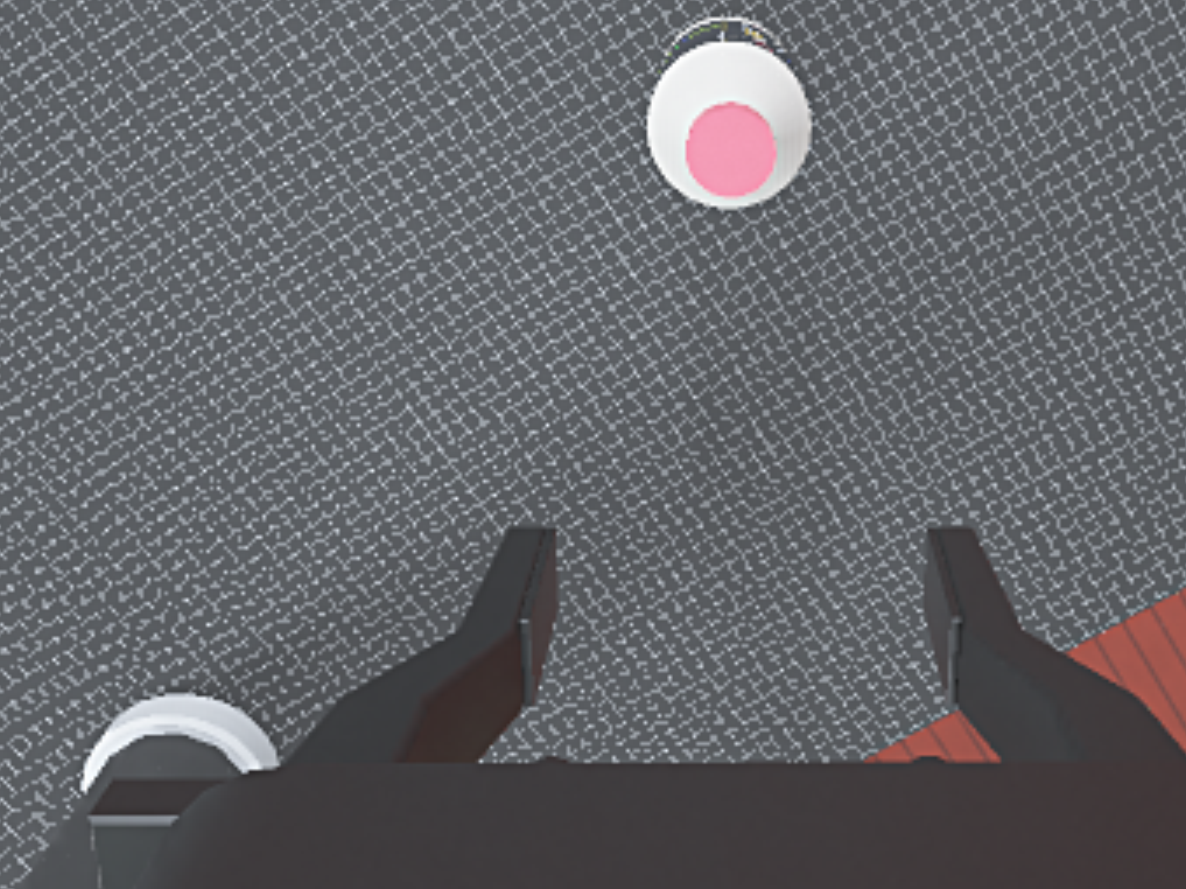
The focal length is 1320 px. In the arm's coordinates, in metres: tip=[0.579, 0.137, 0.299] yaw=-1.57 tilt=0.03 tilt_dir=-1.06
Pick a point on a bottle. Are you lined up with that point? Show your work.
Bottle: pixel (729, 113)
Spot straight below the gripper: (725, 166)
Offset right in the image ≈ 0.001 m
Offset up in the image ≈ 0.018 m
Image right, in the arm's axes = (cos(yaw), sin(yaw)) = (cos(-1.57), sin(-1.57)) = (0.001, -1.000)
Image up, in the arm's axes = (-sin(yaw), cos(yaw)) = (1.000, 0.001)
Move = offset right · image right + offset up · image up = 0.001 · (0.001, -1.000) + 0.018 · (1.000, 0.001) = (0.018, -0.001) m
New position = tip + move = (0.579, 0.137) + (0.018, -0.001) = (0.597, 0.136) m
Distance to move = √(0.018² + (-0.001)²) = 0.018 m
Lined up (within 0.02 m)? 0.018 < 0.02, so yes
